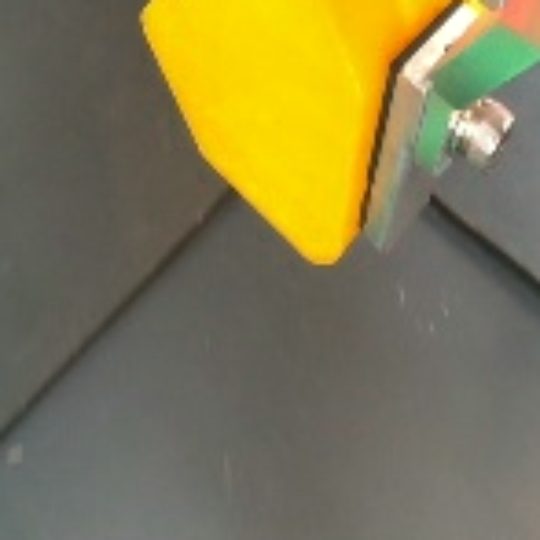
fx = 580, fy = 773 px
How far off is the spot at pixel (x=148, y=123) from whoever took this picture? 12.5 inches
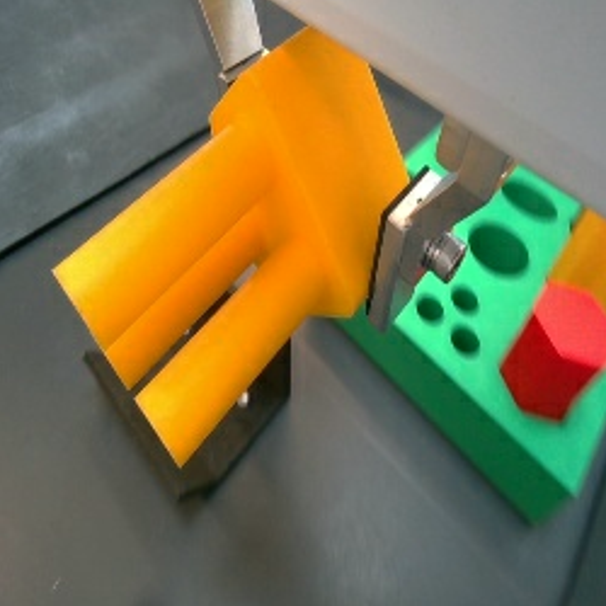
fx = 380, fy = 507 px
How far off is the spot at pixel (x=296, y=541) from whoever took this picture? 10.2 inches
